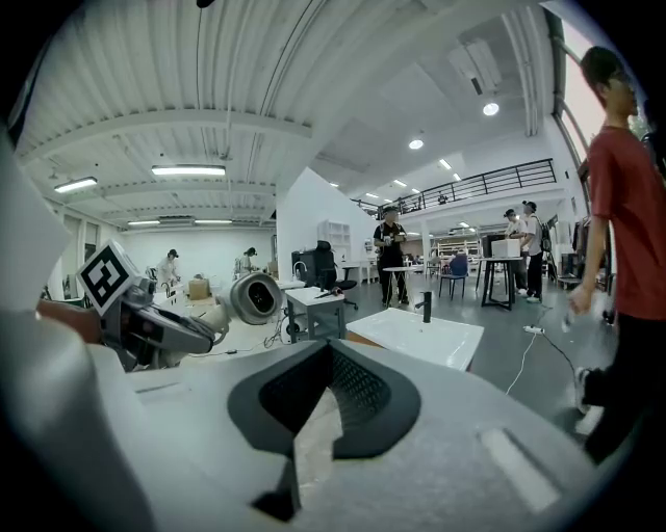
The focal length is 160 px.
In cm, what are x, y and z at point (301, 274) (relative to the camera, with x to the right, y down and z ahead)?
(-51.7, 21.2, 278.4)

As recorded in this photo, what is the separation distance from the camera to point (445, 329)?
63.6cm

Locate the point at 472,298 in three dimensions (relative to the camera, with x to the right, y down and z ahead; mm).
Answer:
(2528, 633, 2176)

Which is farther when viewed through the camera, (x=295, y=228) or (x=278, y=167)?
(x=295, y=228)

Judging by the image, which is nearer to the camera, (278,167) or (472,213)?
(278,167)

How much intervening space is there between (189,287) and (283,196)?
421.7cm

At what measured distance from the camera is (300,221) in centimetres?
375.0

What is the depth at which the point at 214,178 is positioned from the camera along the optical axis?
2438mm

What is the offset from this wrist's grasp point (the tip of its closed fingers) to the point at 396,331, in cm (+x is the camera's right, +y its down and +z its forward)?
(34.5, 29.5, 61.3)

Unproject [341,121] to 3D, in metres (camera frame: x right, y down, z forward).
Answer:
(0.125, -1.506, 1.322)

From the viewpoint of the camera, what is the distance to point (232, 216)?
431.0 cm

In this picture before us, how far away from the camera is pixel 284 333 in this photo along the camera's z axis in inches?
74.54

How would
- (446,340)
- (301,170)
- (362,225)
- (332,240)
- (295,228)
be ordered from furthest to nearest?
(362,225)
(332,240)
(295,228)
(301,170)
(446,340)

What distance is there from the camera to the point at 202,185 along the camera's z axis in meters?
2.405

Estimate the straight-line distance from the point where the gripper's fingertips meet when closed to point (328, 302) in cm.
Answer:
134.3

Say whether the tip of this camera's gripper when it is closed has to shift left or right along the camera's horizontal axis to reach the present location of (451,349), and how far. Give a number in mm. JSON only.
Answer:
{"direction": "right", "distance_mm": 488}

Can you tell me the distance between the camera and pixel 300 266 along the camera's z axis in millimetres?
2736

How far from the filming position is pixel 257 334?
85.68 inches

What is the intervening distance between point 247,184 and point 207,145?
4.287 ft

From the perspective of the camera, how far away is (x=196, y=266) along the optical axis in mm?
4266

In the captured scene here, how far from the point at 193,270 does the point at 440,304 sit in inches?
261.49

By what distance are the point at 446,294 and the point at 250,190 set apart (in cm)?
452.1

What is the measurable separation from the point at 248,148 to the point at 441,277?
3.939 meters

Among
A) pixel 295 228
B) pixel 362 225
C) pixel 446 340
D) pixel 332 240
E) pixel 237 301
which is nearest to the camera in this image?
pixel 237 301

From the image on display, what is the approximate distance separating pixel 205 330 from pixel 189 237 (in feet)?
19.775

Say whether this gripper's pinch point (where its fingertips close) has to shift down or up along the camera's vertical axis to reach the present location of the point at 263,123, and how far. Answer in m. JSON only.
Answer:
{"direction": "up", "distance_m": 1.633}

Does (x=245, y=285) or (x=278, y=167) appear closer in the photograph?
(x=245, y=285)
